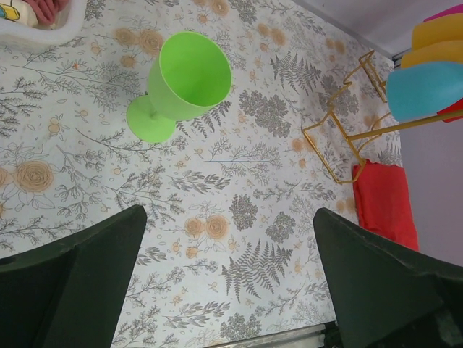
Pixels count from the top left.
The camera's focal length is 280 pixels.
Q1. Left of the end effector or right of it, where's the pink cloth near x=44, y=17?
A1. To grasp the pink cloth near x=44, y=17, the jaws have to slide left.

Q2. How far past the fingertips, in the pointing direction, is the pink cloth near x=44, y=17? No need to be exact.
A2. The forward distance from the fingertips along the gripper's pointing direction to the pink cloth near x=44, y=17 is 24 centimeters.

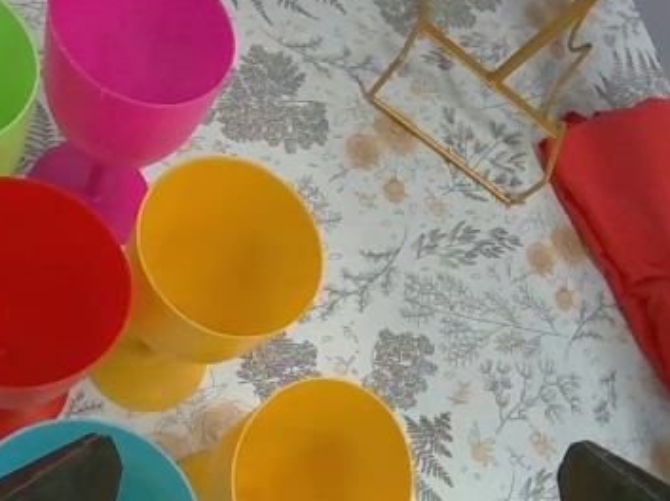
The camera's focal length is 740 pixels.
Q3. Left of the end effector or right of it, where's the pink goblet near x=139, y=33?
A3. To grasp the pink goblet near x=139, y=33, the jaws have to slide left.

Q4. How far past the fingertips, in the pointing direction, is the pink goblet near x=139, y=33? No need to be exact.
A4. The forward distance from the fingertips along the gripper's pointing direction to the pink goblet near x=139, y=33 is 29 centimeters.

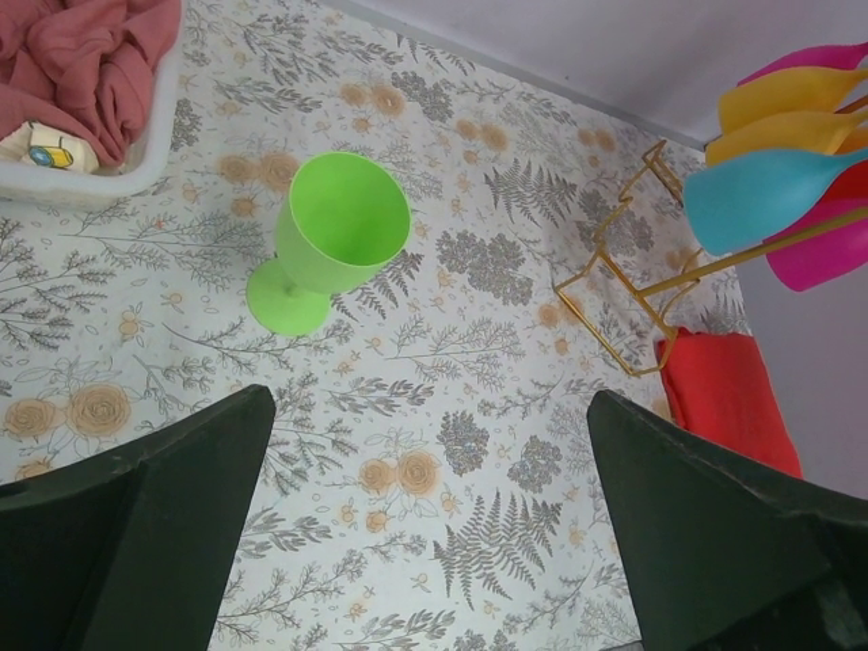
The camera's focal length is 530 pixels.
Q5. Left of the end effector or right of it, where's the pink cloth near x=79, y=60?
A5. To grasp the pink cloth, the jaws have to slide left.

Q6. How far past the fingertips, in the pointing direction, is the pink cloth? No need to be exact.
A6. The forward distance from the fingertips along the gripper's pointing direction to the pink cloth is 27 centimeters.

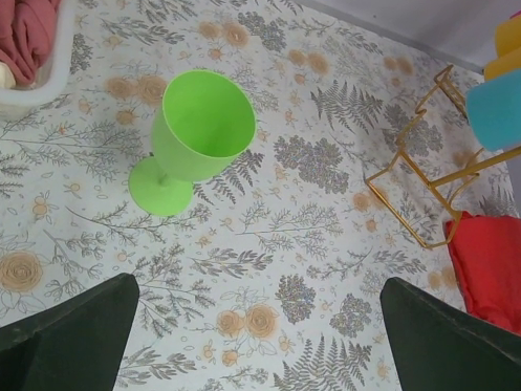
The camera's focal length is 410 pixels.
Q7. Left of the end effector or right of it, where's the pink cloth near x=0, y=17?
A7. To grasp the pink cloth near x=0, y=17, the jaws have to slide left.

Q8. How far past the fingertips, in the pointing direction, is the pink cloth near x=0, y=17? No need to be exact.
A8. The forward distance from the fingertips along the gripper's pointing direction to the pink cloth near x=0, y=17 is 27 centimeters.

